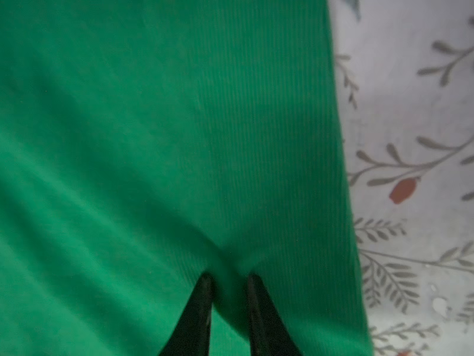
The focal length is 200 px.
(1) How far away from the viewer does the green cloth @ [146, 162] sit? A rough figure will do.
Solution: approximately 9 cm
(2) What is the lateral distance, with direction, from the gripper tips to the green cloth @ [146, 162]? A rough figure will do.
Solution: 4 cm left
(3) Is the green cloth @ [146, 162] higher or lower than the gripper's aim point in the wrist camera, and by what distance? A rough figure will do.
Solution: 5 cm up
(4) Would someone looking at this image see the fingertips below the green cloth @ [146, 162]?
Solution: yes
